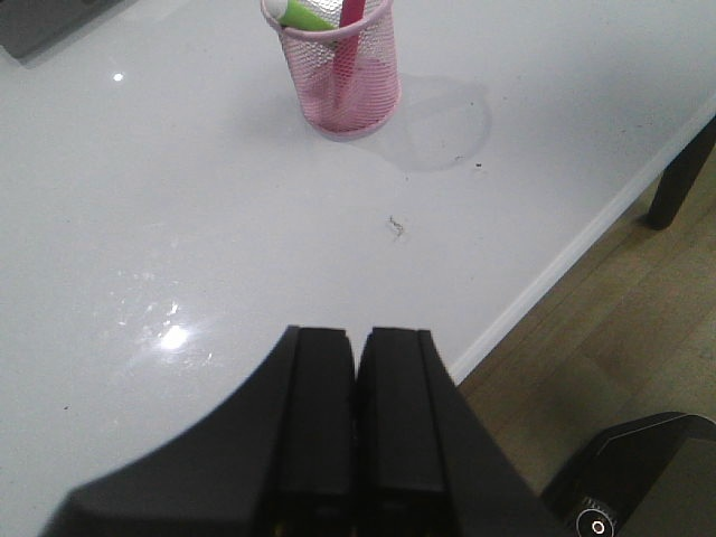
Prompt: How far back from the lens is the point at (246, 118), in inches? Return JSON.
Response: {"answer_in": 17.6}

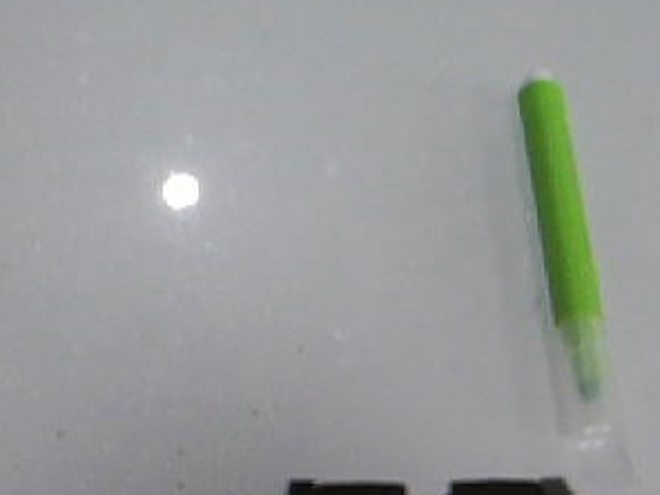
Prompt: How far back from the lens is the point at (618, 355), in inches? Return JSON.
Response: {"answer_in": 13.1}

